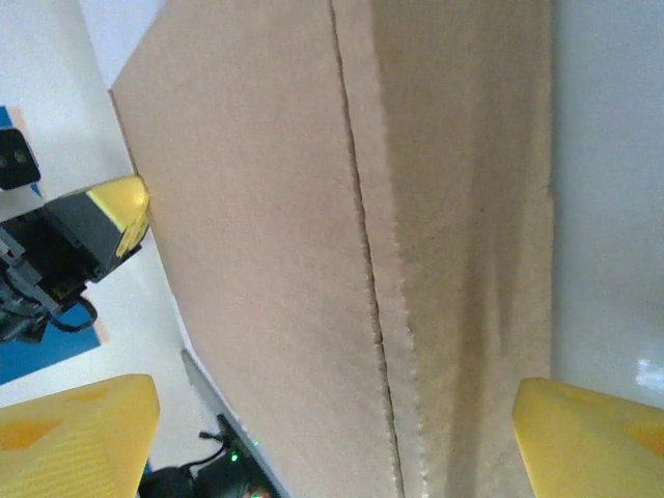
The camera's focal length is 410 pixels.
remaining stroke from the fingertips to the box at pixel (270, 228) (m): 0.041
the box at pixel (270, 228) L-R distance from jaws (m; count right as positive): -0.019
